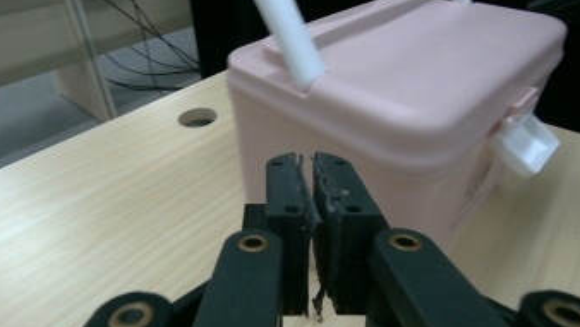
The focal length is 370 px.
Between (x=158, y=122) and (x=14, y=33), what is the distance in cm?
117.4

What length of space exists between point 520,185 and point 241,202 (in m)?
0.266

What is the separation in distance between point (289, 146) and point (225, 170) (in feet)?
0.555

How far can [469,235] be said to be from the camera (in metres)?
0.312

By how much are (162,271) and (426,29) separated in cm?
25.7

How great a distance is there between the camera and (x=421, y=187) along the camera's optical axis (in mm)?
187

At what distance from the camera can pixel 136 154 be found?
1.332ft

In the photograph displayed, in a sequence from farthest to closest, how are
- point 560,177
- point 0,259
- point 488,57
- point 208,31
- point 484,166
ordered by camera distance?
point 208,31 > point 560,177 > point 0,259 > point 484,166 > point 488,57

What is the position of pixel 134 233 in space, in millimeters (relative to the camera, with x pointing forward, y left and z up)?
(313, 133, -60)

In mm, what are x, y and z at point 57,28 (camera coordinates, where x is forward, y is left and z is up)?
(1330, 862, 502)

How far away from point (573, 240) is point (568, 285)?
1.93 inches

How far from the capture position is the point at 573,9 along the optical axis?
28.7cm

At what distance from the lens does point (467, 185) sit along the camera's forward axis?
0.247 m

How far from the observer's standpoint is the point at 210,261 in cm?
29.0

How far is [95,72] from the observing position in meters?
1.485

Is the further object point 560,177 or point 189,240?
point 560,177

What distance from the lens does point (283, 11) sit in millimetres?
183

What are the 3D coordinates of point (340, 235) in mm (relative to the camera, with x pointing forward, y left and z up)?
(74, -10, -14)

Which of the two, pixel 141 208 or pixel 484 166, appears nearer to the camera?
pixel 484 166

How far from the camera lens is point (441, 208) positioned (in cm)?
22.1

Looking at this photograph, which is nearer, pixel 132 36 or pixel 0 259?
pixel 0 259

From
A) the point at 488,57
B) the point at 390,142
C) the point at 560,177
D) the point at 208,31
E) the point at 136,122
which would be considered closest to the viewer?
the point at 390,142

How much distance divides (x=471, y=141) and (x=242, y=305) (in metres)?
0.176
